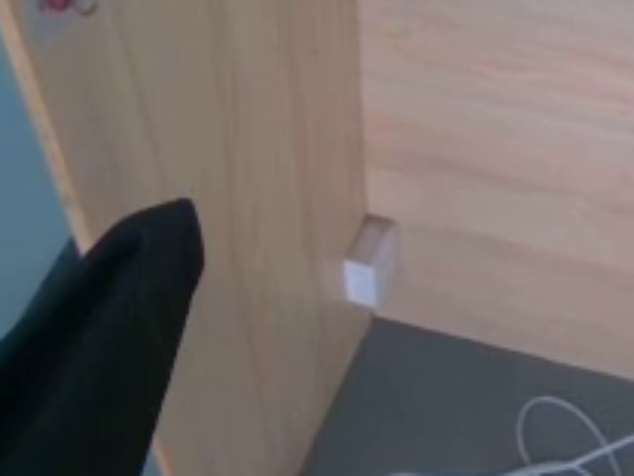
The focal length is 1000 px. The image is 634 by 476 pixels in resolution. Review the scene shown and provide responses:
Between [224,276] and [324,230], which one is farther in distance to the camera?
[324,230]

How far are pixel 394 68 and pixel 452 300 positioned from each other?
365 mm

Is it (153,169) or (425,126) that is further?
(425,126)

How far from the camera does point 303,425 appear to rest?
1240mm

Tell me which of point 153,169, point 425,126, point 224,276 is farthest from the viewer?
point 425,126

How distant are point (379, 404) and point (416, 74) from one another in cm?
45.6

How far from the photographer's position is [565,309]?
1.26 m

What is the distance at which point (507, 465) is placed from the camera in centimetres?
124.5

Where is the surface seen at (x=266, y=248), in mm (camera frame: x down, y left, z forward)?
(11, 41, 989)

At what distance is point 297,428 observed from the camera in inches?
47.94

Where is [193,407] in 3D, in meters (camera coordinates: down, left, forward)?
(0.149, 0.101, 0.923)

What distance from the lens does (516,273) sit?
1245mm

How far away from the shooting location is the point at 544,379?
1.32 m

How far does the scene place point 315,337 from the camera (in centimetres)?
118.8

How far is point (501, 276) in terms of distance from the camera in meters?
1.25

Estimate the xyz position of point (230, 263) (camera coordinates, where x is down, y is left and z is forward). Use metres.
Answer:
(0.024, 0.070, 0.921)

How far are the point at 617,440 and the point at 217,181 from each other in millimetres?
675

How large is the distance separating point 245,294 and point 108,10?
0.37 metres

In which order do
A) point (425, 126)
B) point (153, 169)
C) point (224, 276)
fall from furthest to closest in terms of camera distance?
point (425, 126) > point (224, 276) > point (153, 169)

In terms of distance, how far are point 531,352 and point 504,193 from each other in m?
0.29

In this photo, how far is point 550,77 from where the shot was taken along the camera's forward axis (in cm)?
101.9

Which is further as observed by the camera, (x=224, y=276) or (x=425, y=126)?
(x=425, y=126)

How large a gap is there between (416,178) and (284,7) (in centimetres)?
35.5
